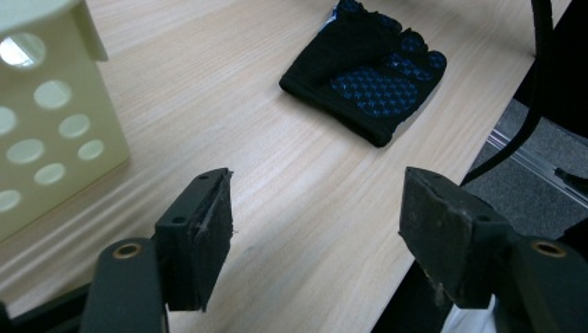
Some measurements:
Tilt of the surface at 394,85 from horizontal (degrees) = 9
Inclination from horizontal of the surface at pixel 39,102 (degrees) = 88
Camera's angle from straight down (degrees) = 32
